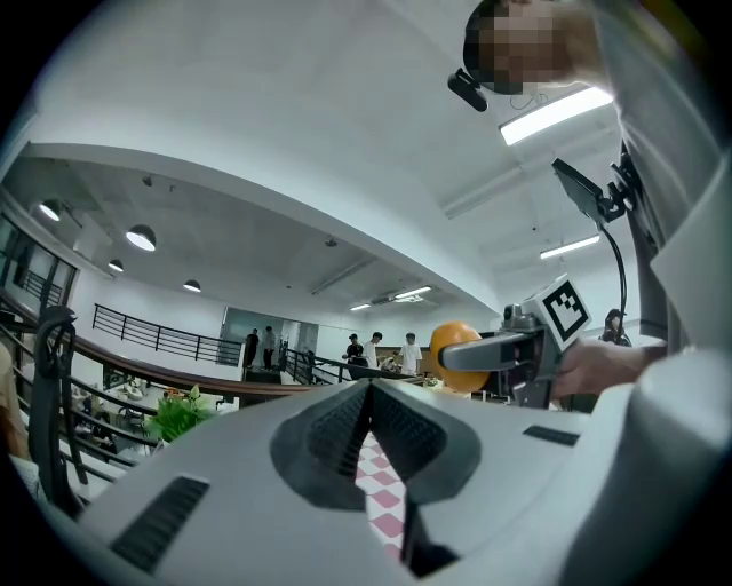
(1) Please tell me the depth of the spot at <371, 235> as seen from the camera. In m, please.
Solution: 1.408 m
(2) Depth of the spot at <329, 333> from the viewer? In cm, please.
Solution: 546.3 cm
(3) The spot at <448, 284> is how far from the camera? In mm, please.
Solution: 2230 mm
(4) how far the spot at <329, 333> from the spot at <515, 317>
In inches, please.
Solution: 220.8 in
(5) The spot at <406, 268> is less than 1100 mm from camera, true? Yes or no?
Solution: no
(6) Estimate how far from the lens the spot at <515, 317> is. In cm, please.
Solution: 17.0 cm
